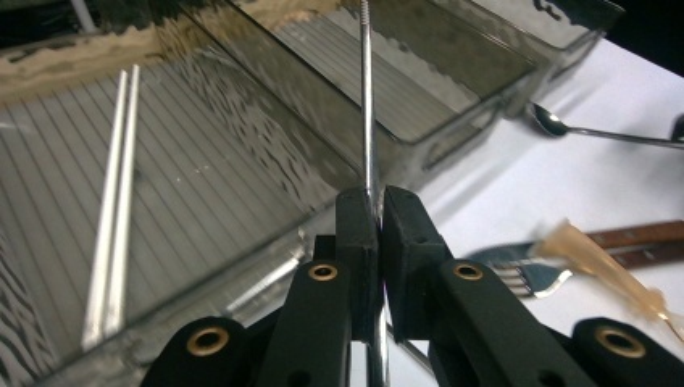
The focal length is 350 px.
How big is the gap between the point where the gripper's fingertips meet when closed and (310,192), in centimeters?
10.8

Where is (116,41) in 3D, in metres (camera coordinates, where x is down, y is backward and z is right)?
(-0.125, -0.284, -0.184)

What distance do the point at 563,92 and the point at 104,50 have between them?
44.6 centimetres

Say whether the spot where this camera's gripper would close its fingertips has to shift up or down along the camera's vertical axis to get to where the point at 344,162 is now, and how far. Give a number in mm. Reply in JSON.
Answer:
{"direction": "up", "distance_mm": 23}

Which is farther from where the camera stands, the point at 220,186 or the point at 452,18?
the point at 452,18

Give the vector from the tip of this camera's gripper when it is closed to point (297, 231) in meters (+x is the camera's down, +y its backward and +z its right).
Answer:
(0.009, -0.037, -0.029)

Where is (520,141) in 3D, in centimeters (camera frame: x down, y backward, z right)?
(-4.9, -32.2, 16.5)

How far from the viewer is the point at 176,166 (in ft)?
0.80

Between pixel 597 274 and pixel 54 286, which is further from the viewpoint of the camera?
pixel 597 274

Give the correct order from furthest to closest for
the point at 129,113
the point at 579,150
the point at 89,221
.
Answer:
the point at 579,150
the point at 129,113
the point at 89,221

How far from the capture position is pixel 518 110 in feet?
1.09

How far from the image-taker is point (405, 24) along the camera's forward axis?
0.33 m

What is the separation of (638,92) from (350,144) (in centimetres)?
39.2

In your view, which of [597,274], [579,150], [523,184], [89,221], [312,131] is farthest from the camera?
[579,150]

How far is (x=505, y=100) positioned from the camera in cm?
25.8

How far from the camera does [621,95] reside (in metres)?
0.39

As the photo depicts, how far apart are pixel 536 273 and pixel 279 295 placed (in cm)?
17.1

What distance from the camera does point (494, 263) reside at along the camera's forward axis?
235mm

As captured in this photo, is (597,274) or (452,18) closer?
(597,274)

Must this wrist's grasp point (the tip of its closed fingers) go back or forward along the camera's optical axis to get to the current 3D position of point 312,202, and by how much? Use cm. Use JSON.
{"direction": "forward", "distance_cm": 10.9}

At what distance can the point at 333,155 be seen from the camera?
0.18 metres

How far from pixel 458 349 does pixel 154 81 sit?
1.032ft

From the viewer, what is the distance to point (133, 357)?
0.13 metres

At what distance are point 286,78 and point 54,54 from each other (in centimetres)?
18.4

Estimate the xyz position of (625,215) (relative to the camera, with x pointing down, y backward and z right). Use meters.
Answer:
(0.017, -0.285, 0.232)

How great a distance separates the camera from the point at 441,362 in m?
0.07

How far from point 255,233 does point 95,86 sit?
0.19m
